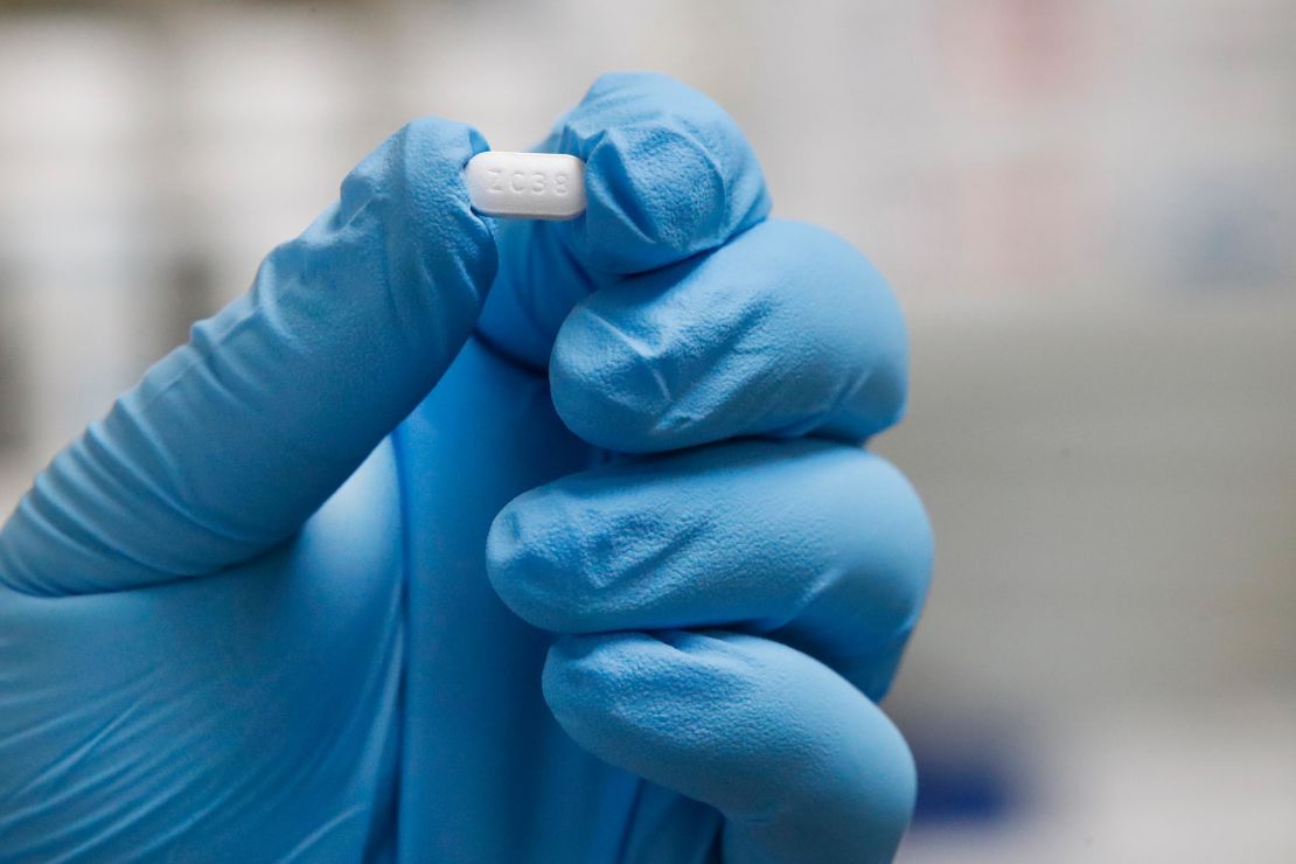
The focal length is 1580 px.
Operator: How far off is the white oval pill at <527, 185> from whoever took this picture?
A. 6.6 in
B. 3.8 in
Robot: A.
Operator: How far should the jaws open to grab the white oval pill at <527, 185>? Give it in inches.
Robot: 0.3 in.
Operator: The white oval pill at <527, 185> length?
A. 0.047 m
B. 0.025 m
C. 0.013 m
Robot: C.
